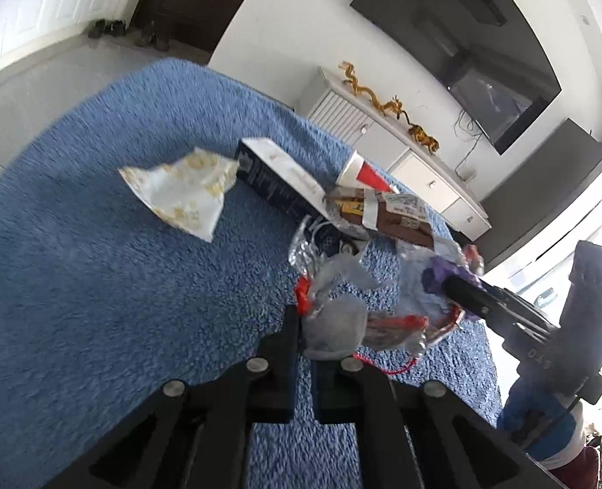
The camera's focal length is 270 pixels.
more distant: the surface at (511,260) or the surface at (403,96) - The surface at (511,260).
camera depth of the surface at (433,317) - 7.2 inches.
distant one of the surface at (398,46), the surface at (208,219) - The surface at (398,46).
